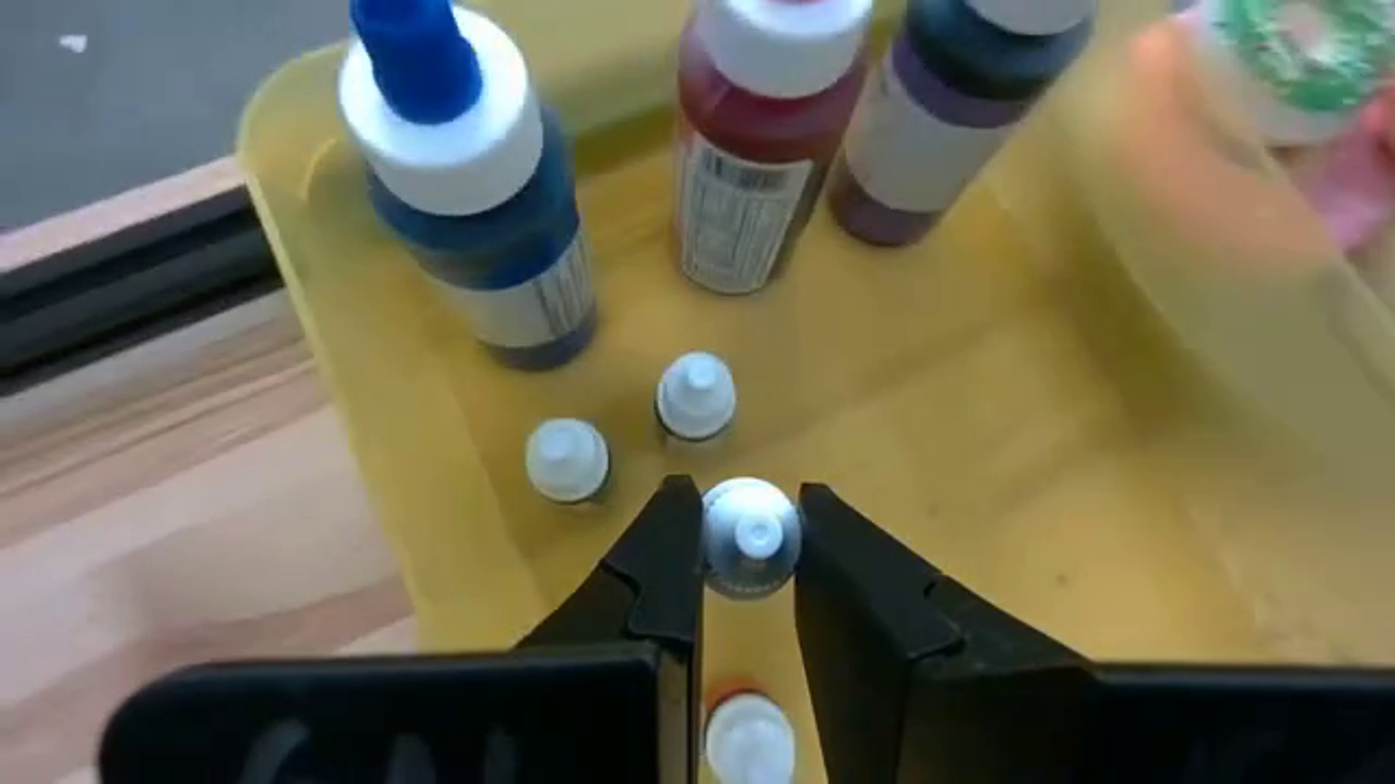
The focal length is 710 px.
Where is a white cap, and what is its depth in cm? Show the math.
Location: (781, 44)
Endpoints: (707, 49), (859, 49)
Size in pixels = 859 − 707 = 152 px
Real size ≈ 2.5 cm
Depth = focal length × real size ÷ size in pixels = 710 × 2.5 ÷ 152 = 11.7 cm
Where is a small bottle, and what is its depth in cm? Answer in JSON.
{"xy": [452, 129], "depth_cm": 9.8}
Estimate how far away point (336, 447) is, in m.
0.181
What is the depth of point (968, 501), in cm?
18.8
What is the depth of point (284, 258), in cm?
12.2
